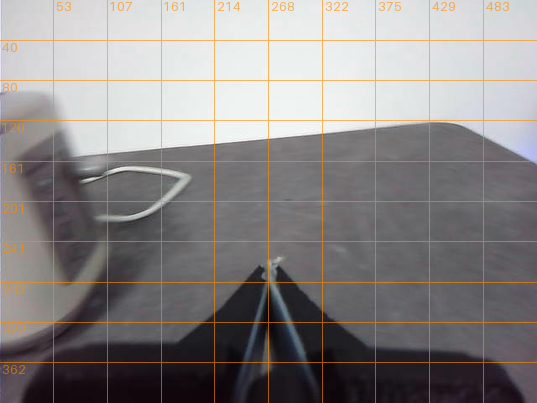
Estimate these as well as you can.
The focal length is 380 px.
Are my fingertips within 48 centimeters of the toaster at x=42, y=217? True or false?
true

